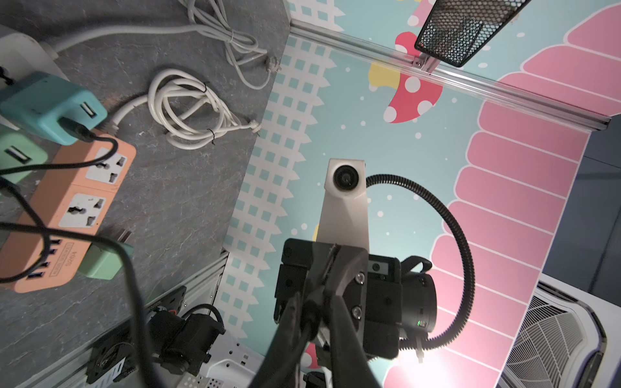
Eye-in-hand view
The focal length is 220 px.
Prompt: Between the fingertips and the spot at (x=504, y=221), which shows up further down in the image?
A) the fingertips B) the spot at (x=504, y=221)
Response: A) the fingertips

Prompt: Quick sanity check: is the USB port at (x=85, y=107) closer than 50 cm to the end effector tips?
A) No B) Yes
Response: B) Yes

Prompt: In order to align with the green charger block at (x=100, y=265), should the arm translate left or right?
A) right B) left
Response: B) left

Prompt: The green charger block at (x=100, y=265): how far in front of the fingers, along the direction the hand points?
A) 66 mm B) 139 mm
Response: B) 139 mm

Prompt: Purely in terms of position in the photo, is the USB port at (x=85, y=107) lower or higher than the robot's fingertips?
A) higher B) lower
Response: A) higher

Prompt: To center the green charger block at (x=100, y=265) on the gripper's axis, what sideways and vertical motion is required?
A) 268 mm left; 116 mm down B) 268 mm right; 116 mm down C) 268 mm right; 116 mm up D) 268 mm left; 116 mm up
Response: A) 268 mm left; 116 mm down

